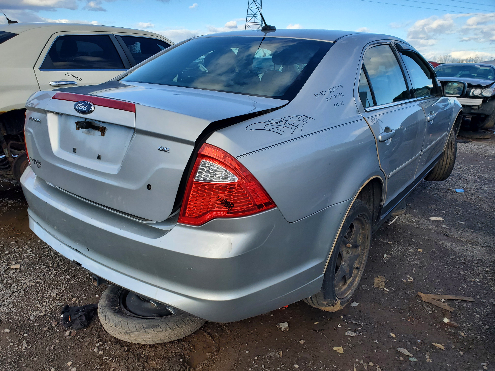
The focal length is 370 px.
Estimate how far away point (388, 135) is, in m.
1.878
